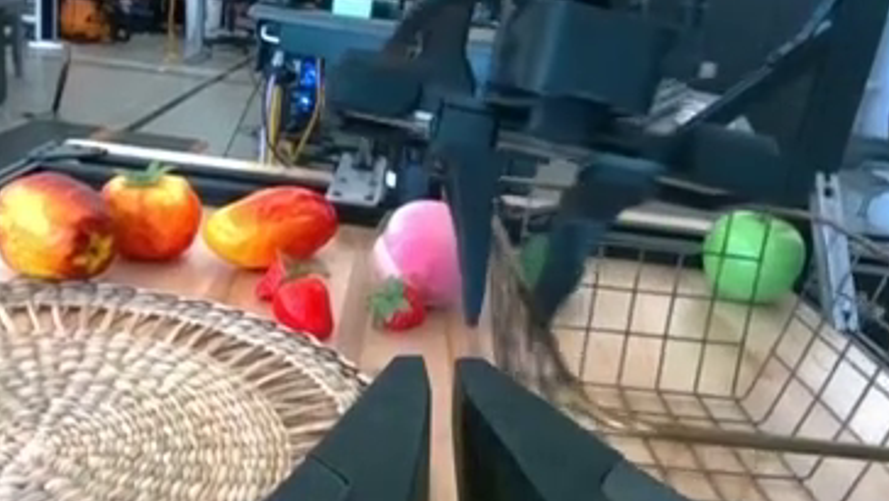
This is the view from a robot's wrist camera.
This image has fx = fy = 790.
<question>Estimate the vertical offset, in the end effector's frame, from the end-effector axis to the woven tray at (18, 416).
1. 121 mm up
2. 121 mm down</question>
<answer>2.</answer>
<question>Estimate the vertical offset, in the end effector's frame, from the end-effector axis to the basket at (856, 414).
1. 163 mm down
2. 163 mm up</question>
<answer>1.</answer>
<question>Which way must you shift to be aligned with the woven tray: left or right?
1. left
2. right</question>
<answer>1.</answer>
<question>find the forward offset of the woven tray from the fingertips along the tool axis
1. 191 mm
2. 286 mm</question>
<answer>1.</answer>
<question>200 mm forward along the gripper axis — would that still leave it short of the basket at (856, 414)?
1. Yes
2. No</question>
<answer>1.</answer>
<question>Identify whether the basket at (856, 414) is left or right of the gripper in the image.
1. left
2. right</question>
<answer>2.</answer>
